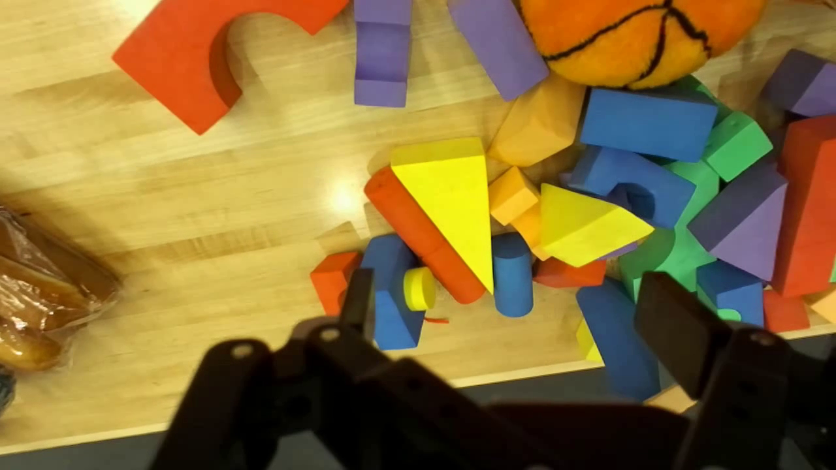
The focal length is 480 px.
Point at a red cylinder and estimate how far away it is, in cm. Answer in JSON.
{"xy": [427, 241], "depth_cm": 41.7}
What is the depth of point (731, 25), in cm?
25.7
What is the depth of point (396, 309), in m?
0.403
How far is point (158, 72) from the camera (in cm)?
32.9
